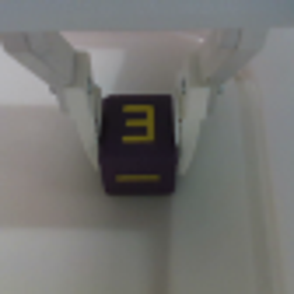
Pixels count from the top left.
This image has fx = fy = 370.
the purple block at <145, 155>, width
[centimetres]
3.4 cm
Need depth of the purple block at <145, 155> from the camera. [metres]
0.167 m
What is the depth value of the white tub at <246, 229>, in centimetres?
16.4 cm
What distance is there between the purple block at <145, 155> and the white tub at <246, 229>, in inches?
2.2 in
